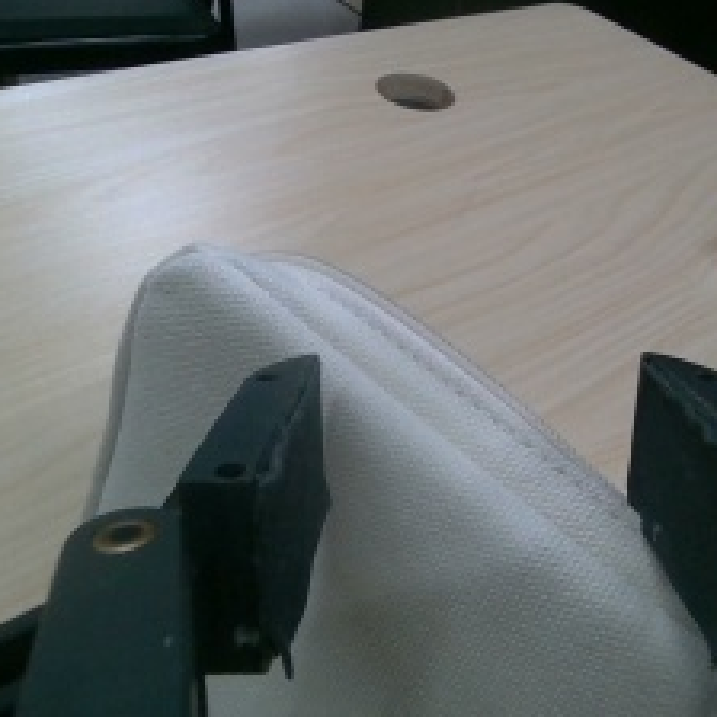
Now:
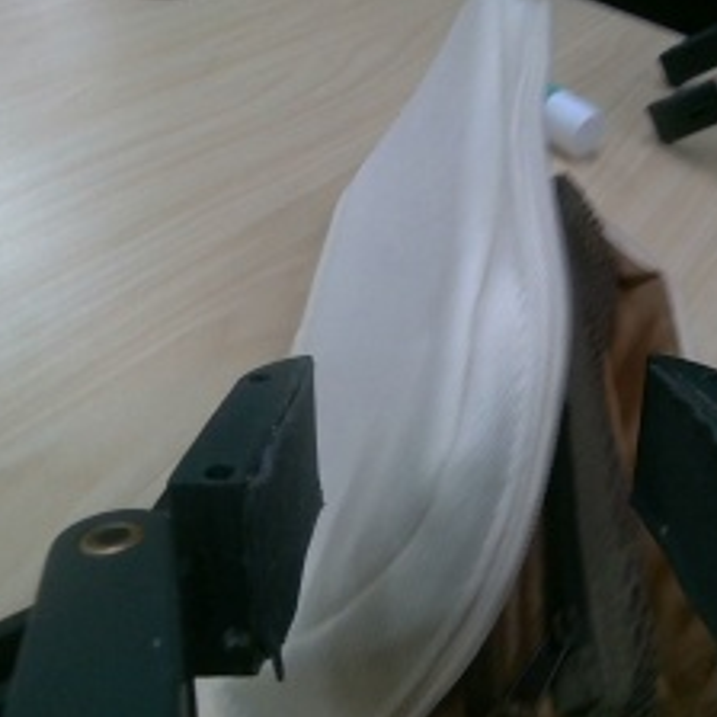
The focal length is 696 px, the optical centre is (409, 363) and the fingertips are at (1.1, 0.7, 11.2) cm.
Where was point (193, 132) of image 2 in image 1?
[448, 291]
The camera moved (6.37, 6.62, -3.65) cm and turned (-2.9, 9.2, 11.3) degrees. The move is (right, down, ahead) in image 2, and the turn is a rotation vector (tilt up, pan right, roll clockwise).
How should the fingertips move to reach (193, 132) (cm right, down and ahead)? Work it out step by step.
In image 1: (448, 291)
Lens distortion: small
Corrected for the turn = (448, 291) rotated by (2.9, -9.2, -11.3) degrees = (318, 260)
Disparity in y = 260 - 132 = 128 px
Pixels from centre = 260 - 363 = -103 px
Depth = (focal length × move down - pixels from centre × move ahead) / disparity = (696 × 6.62 - (-103) × (-3.65)) / 128 = (4607.52 - 375.95) / 128 = 4231.57 / 128 = 33.1 cm
Right of the camera = (x - centre x) × depth / focal length = (193 - 409) × 33.1 / 696 = -10.3 cm
Down from the camera = (y - centre y) × depth / focal length = (132 - 363) × 33.1 / 696 = -11.0 cm
Offset = (right, down, depth) - fingertips = (-10.3, -11.0, 33.1) - (1.1, 0.7, 11.2) = (-11.4, -11.7, 21.9) cm
If I closed now, would that point be between the fingertips? no
